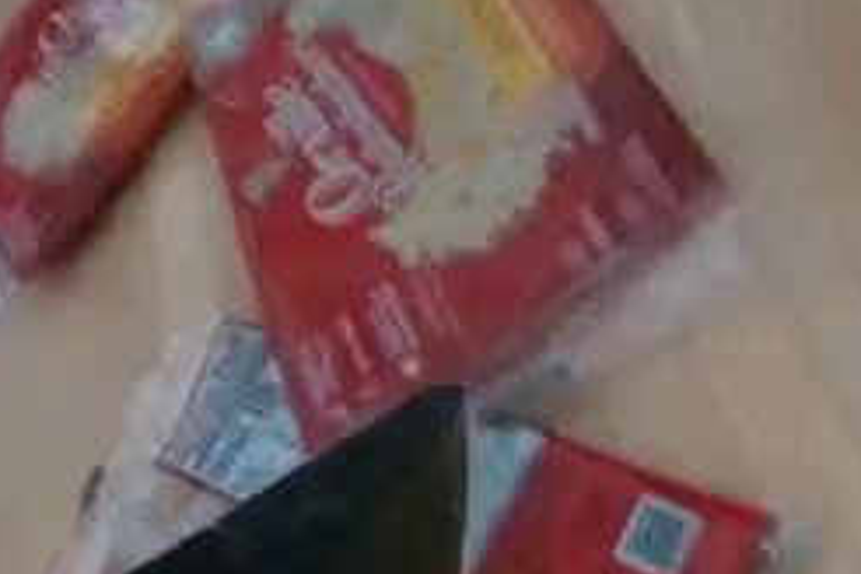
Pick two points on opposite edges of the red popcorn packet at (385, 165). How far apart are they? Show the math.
True size ~ 10.4 cm
Edge pixels: (249, 265), (600, 10)
Size in the image = sqrt((600 - 249)**2 + (265 - 10)**2) = 434 px
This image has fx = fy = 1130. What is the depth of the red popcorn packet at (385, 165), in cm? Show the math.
Depth = focal length * true size / size in the image = 1130 * 10.4 / 434 = 27.1 cm
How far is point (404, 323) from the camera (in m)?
0.244
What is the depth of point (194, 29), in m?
0.334
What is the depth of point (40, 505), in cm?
30.7
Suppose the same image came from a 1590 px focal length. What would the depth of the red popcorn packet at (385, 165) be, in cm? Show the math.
Depth = focal length * true size / size in the image = 1590 * 10.4 / 434 = 38.1 cm
